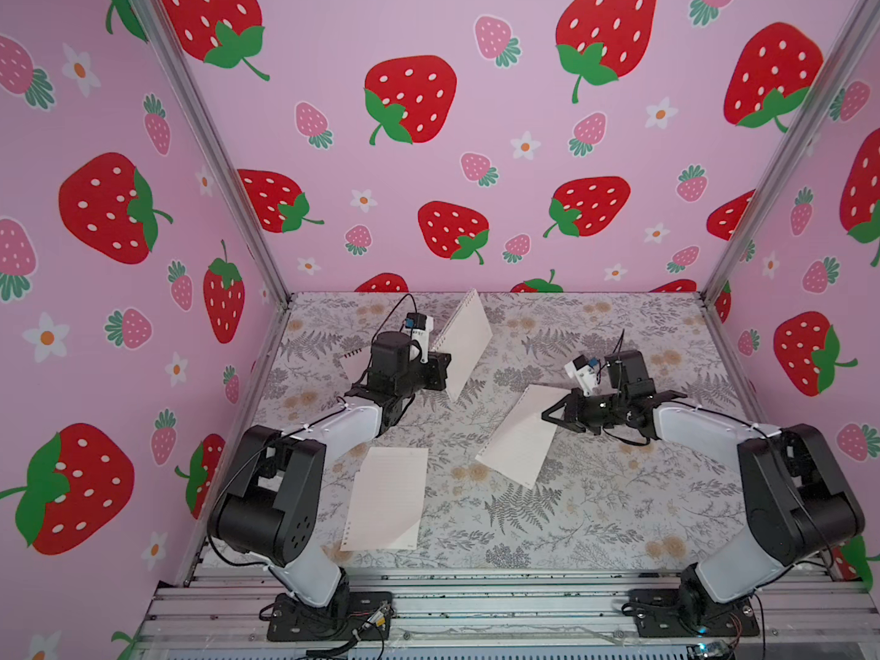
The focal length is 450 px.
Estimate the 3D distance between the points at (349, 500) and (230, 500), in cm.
43.2
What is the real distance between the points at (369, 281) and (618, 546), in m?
0.879
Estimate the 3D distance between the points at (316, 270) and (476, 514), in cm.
76.0
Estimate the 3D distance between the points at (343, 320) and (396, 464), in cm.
43.8
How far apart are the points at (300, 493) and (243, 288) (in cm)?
77.4
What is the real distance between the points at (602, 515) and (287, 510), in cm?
61.7
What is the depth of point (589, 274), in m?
1.229
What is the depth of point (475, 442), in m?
0.962
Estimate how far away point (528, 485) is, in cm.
85.9
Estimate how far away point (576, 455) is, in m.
0.941
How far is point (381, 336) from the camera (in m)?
0.752
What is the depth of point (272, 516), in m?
0.465
